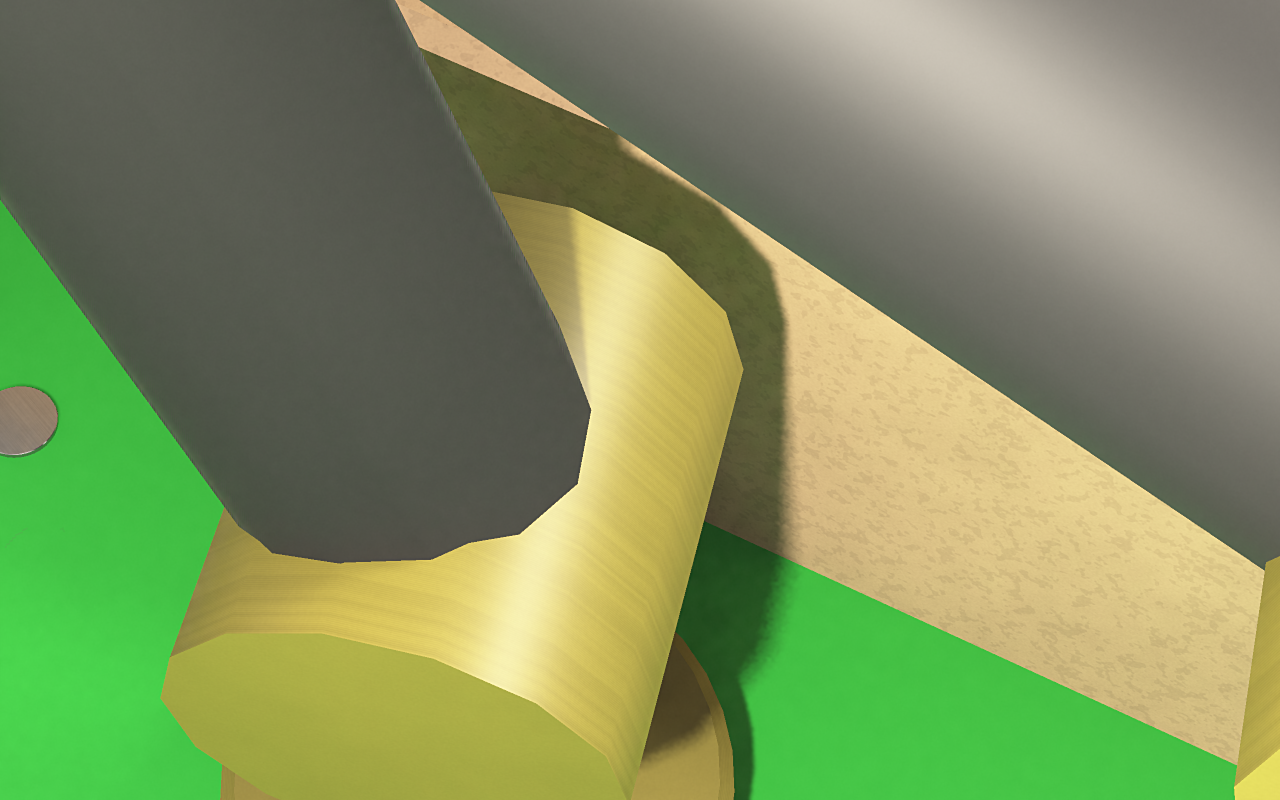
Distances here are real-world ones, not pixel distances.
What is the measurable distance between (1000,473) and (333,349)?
260 mm

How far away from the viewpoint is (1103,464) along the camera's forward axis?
702 mm

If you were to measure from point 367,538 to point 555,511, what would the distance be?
43mm

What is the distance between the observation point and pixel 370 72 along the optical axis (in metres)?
0.492

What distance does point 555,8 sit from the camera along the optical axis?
337 mm

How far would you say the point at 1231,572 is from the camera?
713 mm

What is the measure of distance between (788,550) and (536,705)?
10.16 inches

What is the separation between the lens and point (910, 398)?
2.365ft

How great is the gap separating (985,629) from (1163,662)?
2.18 inches

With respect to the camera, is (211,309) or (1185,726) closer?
(211,309)

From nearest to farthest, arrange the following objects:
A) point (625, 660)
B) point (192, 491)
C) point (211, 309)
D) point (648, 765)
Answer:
point (211, 309)
point (625, 660)
point (648, 765)
point (192, 491)

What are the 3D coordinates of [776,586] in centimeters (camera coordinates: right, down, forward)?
(3.9, 5.4, 81.6)

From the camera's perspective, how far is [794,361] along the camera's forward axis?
73.3cm

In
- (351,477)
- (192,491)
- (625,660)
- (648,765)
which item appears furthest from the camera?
(192,491)

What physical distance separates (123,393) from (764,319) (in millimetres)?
223

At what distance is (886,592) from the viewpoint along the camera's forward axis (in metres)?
0.809

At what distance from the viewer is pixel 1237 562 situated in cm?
70.8

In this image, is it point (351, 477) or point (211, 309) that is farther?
point (351, 477)

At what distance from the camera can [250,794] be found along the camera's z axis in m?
0.742

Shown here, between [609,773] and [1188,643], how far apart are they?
0.224 m

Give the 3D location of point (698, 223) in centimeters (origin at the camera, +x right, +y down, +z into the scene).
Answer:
(1.5, -4.4, 70.3)

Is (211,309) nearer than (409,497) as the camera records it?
Yes

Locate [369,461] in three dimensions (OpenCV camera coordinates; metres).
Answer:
(-0.052, 0.012, 0.543)
